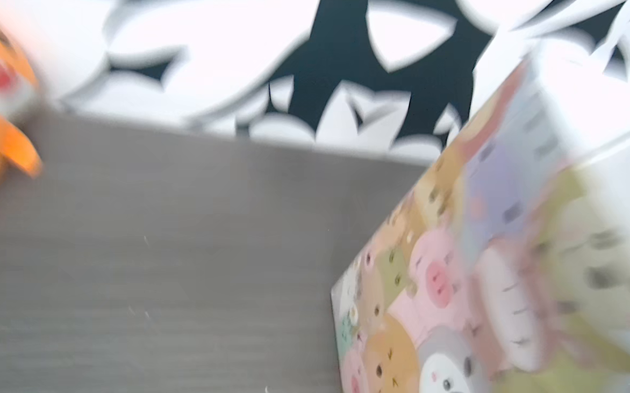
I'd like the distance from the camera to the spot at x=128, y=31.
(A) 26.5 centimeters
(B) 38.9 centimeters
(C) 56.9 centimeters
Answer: B
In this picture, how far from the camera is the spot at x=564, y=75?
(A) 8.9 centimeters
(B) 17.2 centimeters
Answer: B
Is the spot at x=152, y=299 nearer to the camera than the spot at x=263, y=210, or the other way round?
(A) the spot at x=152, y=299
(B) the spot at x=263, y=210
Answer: A
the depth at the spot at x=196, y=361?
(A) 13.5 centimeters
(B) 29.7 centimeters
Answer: B
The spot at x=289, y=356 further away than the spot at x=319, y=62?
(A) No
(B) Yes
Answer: A
